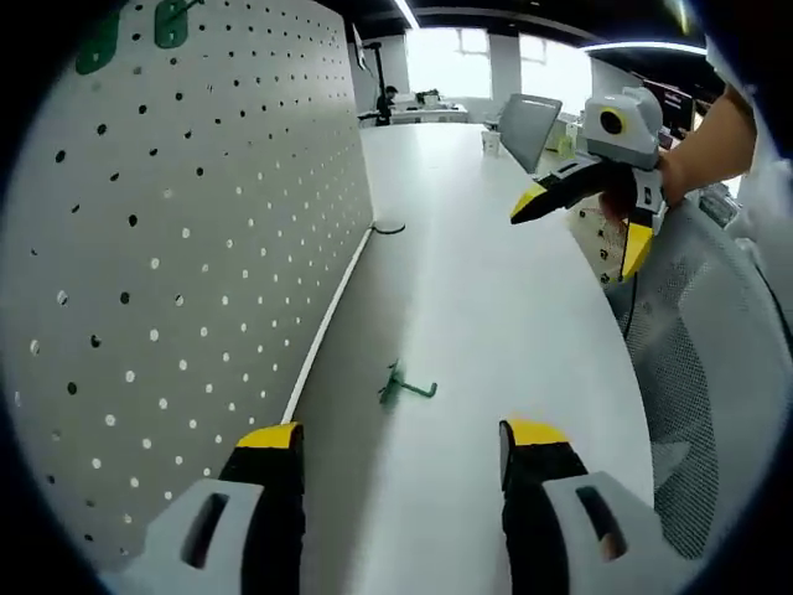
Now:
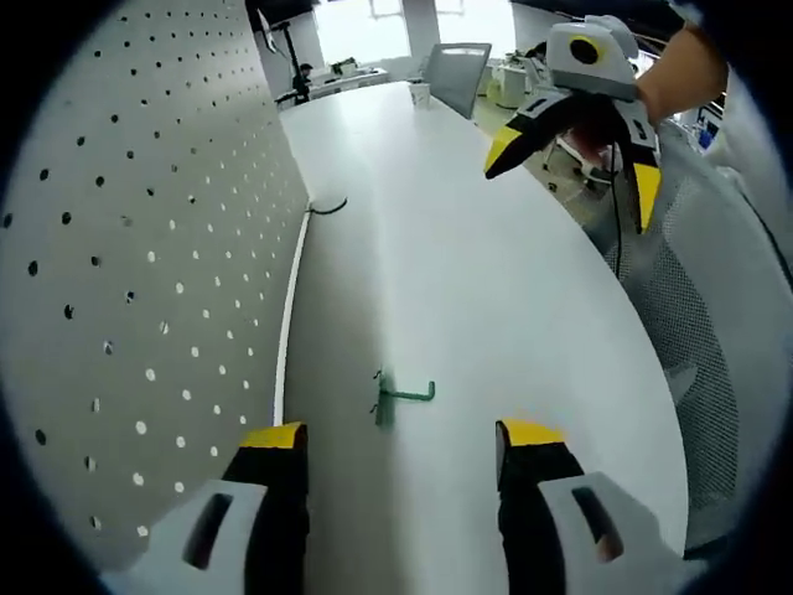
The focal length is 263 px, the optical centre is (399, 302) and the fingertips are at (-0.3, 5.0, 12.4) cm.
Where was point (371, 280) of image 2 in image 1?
[408, 295]
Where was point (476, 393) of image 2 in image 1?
[475, 401]
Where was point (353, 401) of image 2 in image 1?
[364, 384]
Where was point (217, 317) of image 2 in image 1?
[267, 307]
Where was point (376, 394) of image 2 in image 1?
[387, 380]
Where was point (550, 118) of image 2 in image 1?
[578, 180]
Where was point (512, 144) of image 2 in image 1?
[537, 198]
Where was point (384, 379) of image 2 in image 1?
[397, 371]
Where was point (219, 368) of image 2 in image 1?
[258, 347]
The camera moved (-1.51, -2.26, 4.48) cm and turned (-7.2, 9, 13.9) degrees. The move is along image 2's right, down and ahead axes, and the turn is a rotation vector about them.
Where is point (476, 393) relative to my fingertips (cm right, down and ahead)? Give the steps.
Same point in image 1: (475, 401)
Lens distortion: small
With the camera's turn undone = (475, 401) rotated by (7.2, -9, -13.9) degrees = (446, 348)
Parallax in y = 348 - 393 = -45 px
Pixels from centre = 348 - 302 = 46 px
Depth = (focal length * move down - pixels from centre * move ahead) / parallax = (263 * (-2.26) - 46 * 4.48) / (-45) = (-594.38 - 206.08) / (-45) = -800.46 / (-45) = 17.8 cm
Right of the camera ≈ 5.6 cm
Down from the camera ≈ 6.6 cm
From the fingertips = (right, down, depth) - fingertips = (5.6, 6.6, 17.8) - (-0.3, 5.0, 12.4) = (5.9, 1.6, 5.4) cm
Would the fingertips close on that exact spot? no
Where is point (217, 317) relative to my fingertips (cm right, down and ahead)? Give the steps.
Same point in image 1: (267, 307)
Lens distortion: too large to triangulate
Depth ≈ 13.8 cm
Right of the camera ≈ -11.6 cm
Down from the camera ≈ 1.0 cm
From the fingertips = (right, down, depth) - fingertips = (-11.6, 1.0, 13.8) - (-0.3, 5.0, 12.4) = (-11.3, -4.0, 1.4) cm
Would the fingertips close on that exact spot? no
